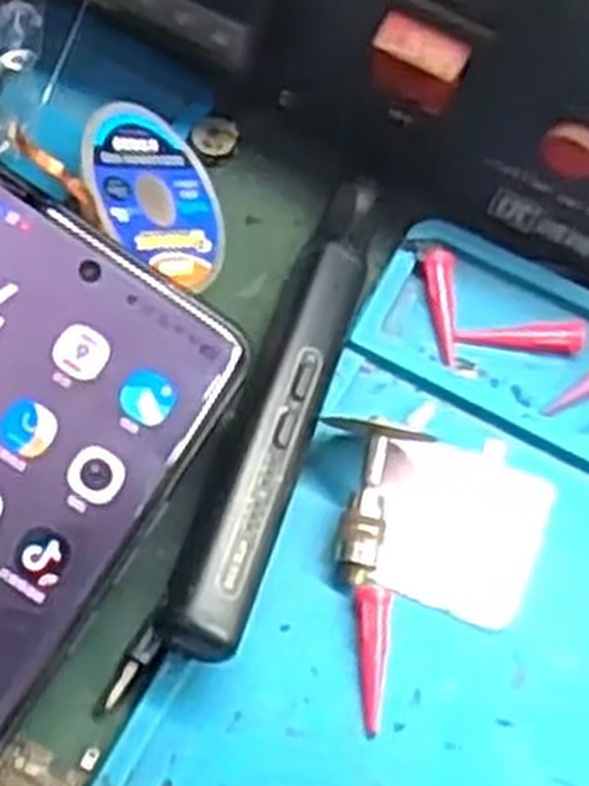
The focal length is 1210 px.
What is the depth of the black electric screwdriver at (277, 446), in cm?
26.0
